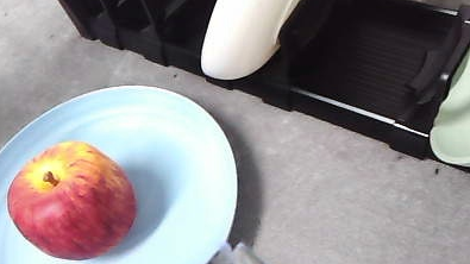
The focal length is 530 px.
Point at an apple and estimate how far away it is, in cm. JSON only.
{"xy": [71, 201], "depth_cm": 31.5}
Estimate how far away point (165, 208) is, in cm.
37.1
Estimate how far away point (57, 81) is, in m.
0.47
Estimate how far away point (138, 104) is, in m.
0.41
